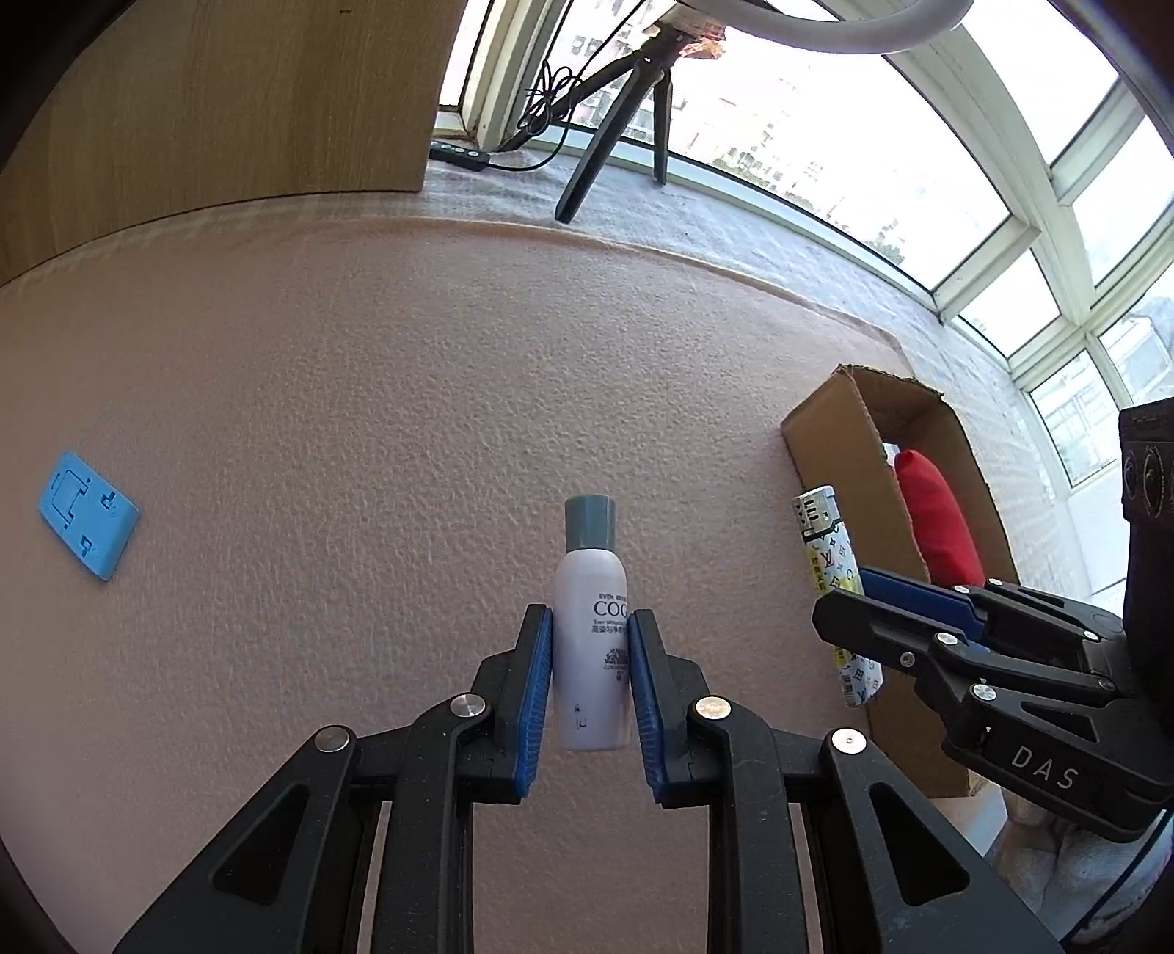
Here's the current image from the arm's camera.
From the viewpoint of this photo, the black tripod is 25.4 centimetres away.
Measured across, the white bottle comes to 1.9 centimetres.
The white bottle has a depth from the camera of 10.9 centimetres.
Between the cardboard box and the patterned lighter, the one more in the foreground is the patterned lighter.
